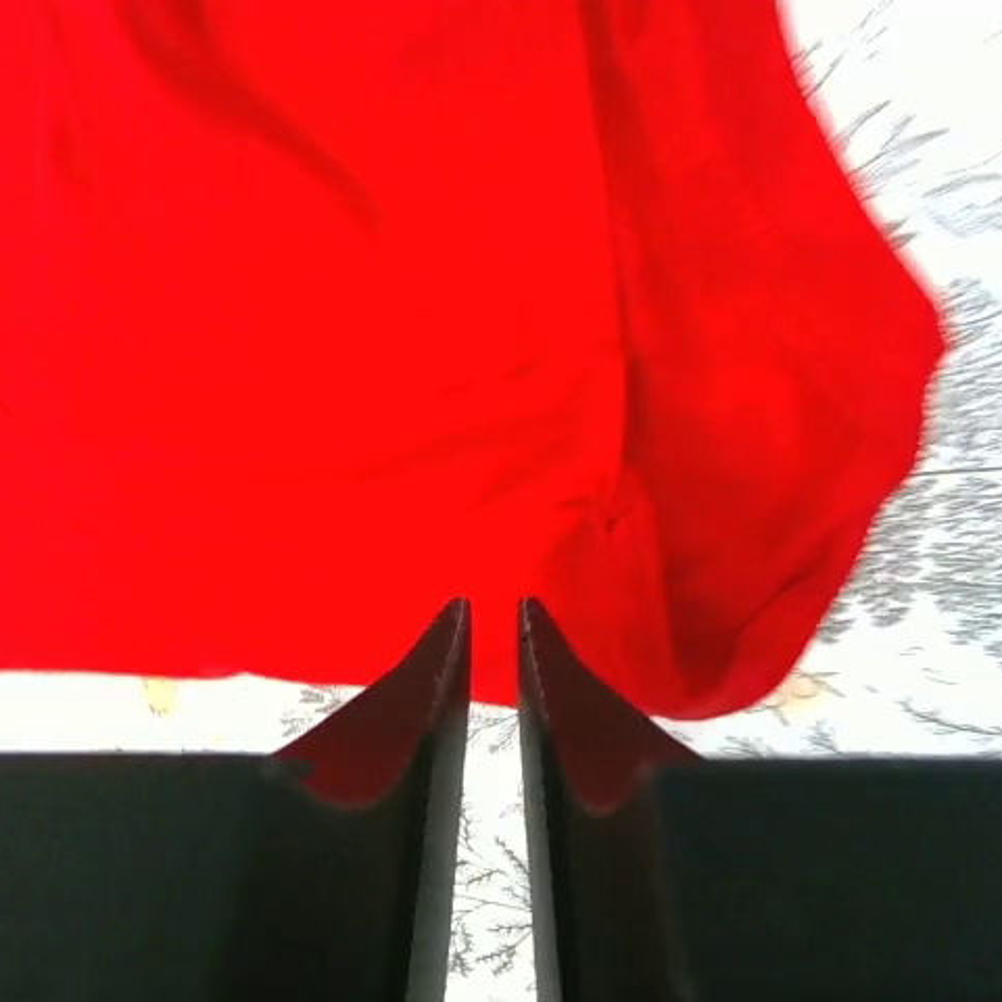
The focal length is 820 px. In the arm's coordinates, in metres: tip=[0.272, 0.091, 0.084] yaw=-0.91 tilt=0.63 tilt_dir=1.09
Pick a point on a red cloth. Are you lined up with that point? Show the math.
Red cloth: at (270, 328)
Going straight down, the gripper lands at: (575, 503)
Error right in the picture: about -0.087 m
Error up in the picture: about 0.043 m
Picture right, in the arm's axes = (cos(yaw), sin(yaw)) = (cos(-0.91), sin(-0.91)) = (0.614, -0.790)
Picture up, in the arm's axes = (-sin(yaw), cos(yaw)) = (0.790, 0.614)
Move = error right * picture right + error up * picture up = -0.087 * (0.614, -0.790) + 0.043 * (0.790, 0.614) = (-0.019, 0.095) m
Goal = tip + move = (0.272, 0.091) + (-0.019, 0.095) = (0.253, 0.186) m
Length of the move = sqrt((-0.019)^2 + 0.095^2) = 0.097 m
Lined up (within 0.02 m)? 0.097 >= 0.02, so no
